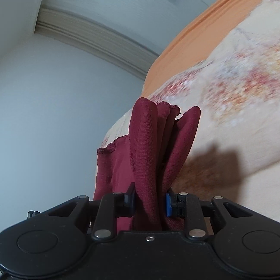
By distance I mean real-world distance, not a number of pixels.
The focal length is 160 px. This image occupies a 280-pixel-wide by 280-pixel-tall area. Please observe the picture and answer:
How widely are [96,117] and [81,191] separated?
873 millimetres

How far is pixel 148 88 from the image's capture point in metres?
1.070

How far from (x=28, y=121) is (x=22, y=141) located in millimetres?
237

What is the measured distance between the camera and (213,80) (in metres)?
0.303

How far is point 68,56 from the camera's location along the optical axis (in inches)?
78.40

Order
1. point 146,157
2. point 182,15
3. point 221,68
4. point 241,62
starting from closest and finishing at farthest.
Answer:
point 146,157
point 241,62
point 221,68
point 182,15

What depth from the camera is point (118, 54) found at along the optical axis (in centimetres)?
224.2

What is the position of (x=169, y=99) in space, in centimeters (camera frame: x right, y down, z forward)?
(7.9, -11.0, 41.6)

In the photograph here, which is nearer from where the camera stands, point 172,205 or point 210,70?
point 172,205

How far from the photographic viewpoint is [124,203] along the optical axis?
3.86 inches

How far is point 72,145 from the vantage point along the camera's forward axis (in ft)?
5.188

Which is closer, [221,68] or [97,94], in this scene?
[221,68]

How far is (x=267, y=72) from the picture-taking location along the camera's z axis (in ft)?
0.627

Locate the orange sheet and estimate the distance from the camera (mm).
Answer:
(187,36), 840 mm

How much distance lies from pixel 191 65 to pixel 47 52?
220.9 cm

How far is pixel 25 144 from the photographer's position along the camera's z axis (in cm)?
130.1

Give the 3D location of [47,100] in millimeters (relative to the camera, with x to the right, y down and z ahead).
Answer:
(-1070, -469, 1606)

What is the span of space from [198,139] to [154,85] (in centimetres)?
76.6

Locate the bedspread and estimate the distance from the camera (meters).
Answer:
(255, 96), 0.203 meters
